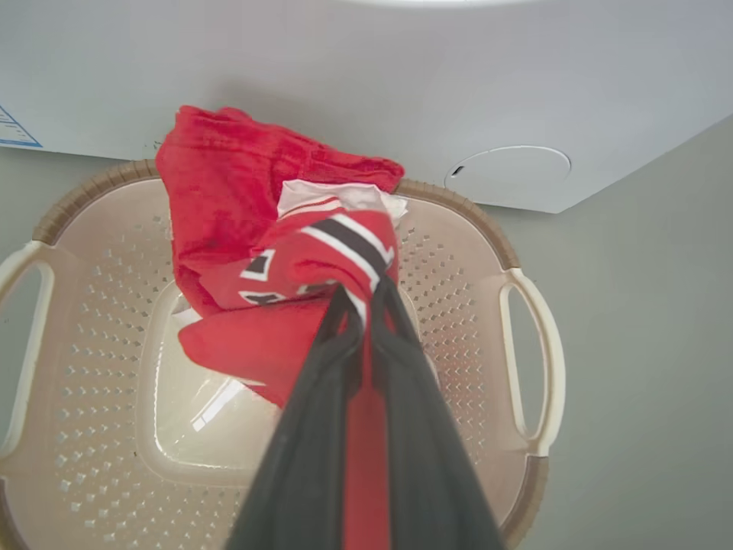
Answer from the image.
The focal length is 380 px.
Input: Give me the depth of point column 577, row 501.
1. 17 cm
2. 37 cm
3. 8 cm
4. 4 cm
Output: 2
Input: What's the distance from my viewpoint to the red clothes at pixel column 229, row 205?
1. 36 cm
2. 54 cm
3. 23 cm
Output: 3
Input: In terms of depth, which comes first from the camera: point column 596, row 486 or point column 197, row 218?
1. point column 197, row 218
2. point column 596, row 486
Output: 1
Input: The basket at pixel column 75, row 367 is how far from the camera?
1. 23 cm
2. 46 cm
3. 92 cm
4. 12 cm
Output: 1
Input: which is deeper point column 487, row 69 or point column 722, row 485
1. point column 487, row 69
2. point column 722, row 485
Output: 2
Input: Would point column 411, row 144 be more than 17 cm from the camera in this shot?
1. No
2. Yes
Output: 2
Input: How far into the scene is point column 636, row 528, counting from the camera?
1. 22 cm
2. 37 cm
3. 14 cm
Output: 2
